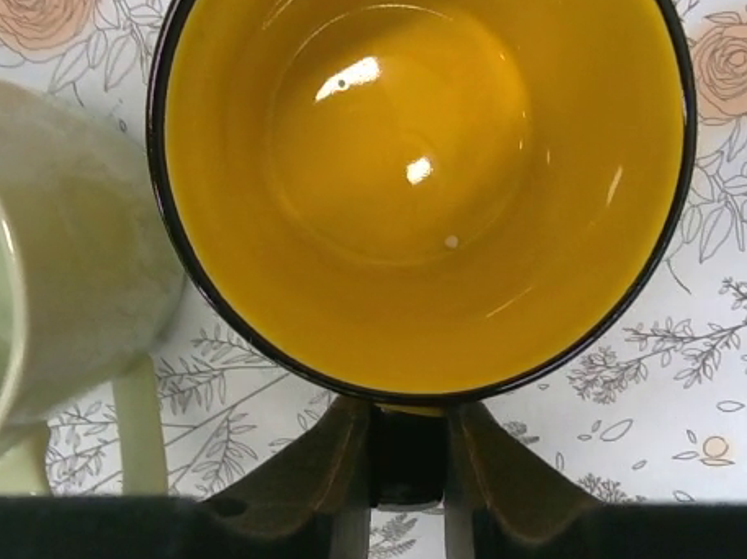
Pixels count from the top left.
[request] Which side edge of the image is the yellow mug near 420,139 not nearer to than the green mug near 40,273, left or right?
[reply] left
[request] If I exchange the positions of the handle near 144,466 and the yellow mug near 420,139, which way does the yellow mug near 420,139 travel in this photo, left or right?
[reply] left
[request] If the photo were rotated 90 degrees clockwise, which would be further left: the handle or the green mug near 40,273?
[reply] the handle
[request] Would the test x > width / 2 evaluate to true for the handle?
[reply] no
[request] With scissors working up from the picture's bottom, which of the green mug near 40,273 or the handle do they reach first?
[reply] the handle
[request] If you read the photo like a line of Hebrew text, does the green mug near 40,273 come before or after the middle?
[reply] after
